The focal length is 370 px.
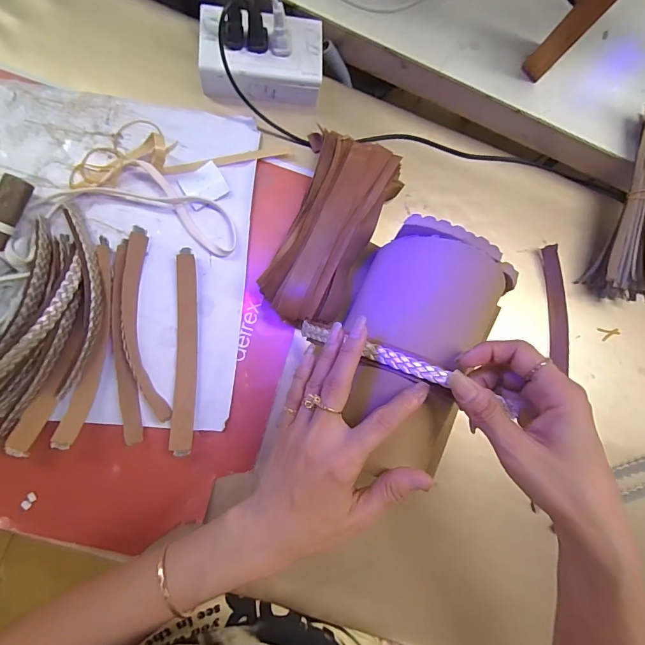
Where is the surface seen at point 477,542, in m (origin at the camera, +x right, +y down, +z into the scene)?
(0.158, 0.224, 0.380)

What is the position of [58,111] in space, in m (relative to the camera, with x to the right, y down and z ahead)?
(-0.260, -0.208, 0.369)

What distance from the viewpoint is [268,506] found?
0.812 feet

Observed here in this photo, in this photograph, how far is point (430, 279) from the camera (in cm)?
30.9

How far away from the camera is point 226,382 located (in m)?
0.362

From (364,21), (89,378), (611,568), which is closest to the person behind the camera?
(611,568)

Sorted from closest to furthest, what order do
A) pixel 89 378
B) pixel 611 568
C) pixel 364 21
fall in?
pixel 611 568 < pixel 89 378 < pixel 364 21

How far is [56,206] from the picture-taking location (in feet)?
1.158

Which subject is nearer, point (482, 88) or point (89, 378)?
point (89, 378)

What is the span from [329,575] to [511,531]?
185 millimetres

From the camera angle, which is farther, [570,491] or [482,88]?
[482,88]

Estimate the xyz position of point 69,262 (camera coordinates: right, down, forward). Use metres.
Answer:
(-0.231, -0.055, 0.342)

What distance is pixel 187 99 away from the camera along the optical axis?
0.388 metres

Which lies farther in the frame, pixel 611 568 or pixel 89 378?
pixel 89 378

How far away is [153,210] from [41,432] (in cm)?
22.7

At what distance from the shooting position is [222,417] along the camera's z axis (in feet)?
1.168

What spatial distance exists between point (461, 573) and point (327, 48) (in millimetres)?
566

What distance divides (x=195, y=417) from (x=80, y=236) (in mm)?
198

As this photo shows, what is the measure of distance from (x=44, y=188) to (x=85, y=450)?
25.1 centimetres

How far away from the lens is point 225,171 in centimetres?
38.1

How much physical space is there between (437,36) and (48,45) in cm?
40.1

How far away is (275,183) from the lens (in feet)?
1.280

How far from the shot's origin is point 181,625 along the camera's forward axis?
1.054 ft
